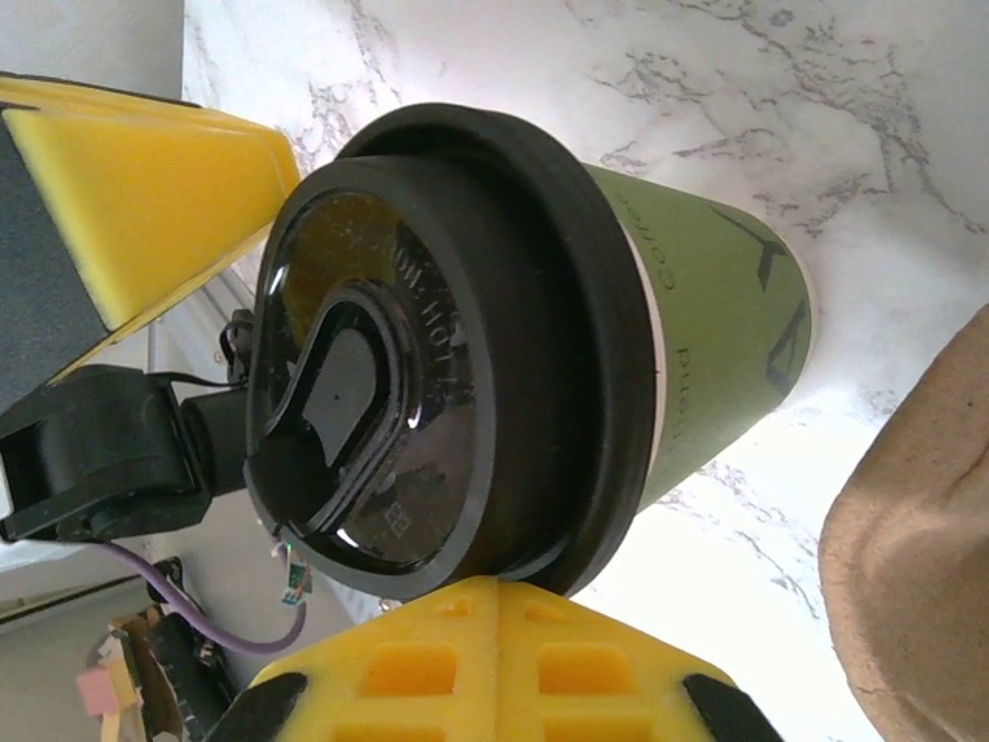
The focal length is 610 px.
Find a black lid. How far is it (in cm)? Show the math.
Location: (452, 405)
Edges: (447, 581), (459, 108)
Apparent span = √((459 − 447)² + (581 − 108)²) = 473 px
Physical span ≈ 7.0 cm
Depth = focal length × physical span / apparent span = 610 × 7.0 / 473 = 9.0 cm
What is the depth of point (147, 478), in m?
0.301
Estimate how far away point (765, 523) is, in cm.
18.0
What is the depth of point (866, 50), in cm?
14.3
